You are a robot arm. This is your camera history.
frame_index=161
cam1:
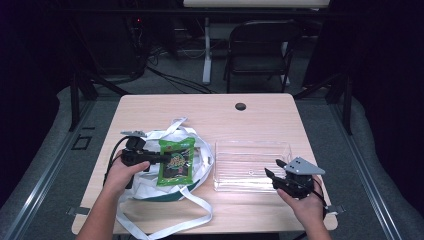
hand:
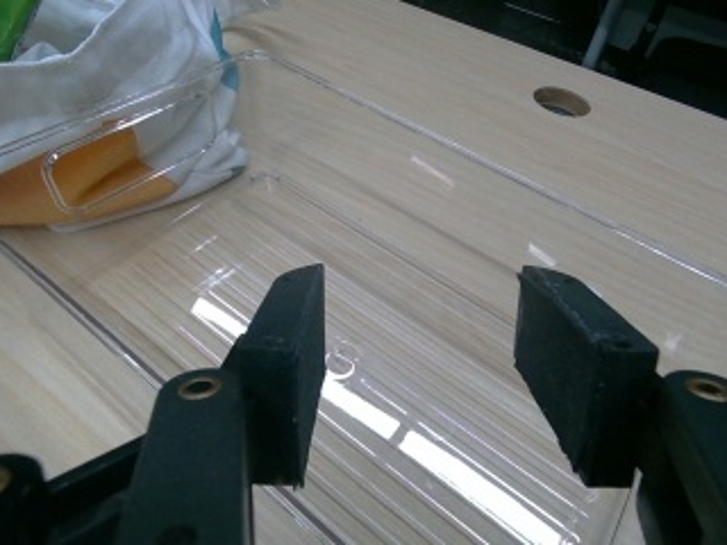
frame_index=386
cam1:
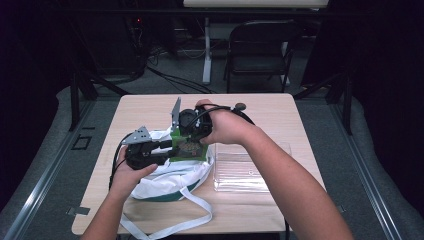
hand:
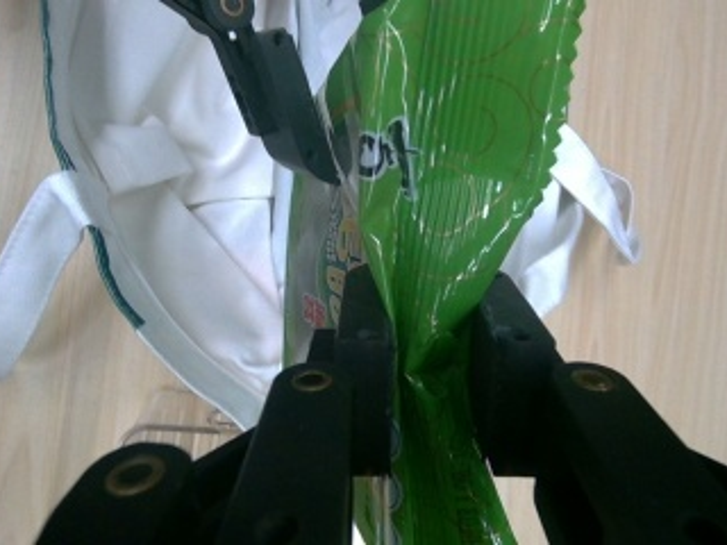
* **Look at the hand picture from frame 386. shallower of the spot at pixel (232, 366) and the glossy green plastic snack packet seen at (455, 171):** the glossy green plastic snack packet seen at (455, 171)
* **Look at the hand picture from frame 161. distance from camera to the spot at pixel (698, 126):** 41.2cm
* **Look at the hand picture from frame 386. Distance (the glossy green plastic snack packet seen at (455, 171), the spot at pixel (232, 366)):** 17.6cm
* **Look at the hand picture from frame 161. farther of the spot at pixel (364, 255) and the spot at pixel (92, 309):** the spot at pixel (364, 255)
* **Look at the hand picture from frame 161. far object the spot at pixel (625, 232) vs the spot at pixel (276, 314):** the spot at pixel (625, 232)
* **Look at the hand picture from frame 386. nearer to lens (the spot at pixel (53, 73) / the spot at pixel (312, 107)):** the spot at pixel (312, 107)
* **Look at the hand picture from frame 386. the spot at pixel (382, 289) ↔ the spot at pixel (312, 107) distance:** 5.6cm
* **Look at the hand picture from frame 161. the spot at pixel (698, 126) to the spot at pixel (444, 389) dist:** 36.3cm
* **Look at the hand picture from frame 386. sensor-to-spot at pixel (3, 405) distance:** 26.3cm
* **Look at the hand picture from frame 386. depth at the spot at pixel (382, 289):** 8.7cm
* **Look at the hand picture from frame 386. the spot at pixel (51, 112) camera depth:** 19.3cm
